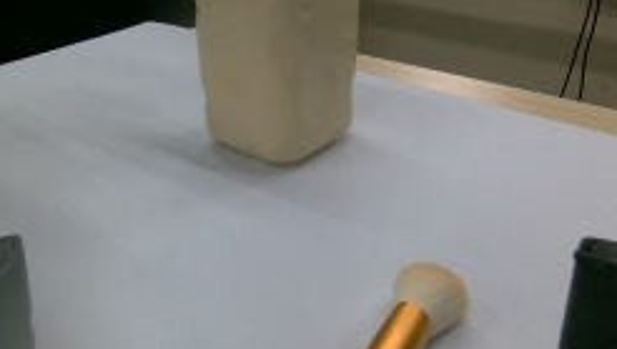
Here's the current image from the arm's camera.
farther from viewpoint the spot at (374, 197) vs the spot at (540, 43)	the spot at (540, 43)
3D distance between the spot at (374, 197) and the spot at (354, 139)	7.4 centimeters
distance camera to the spot at (144, 159)	35.9 centimeters
deeper of the spot at (512, 84) and the spot at (608, 126)	the spot at (512, 84)
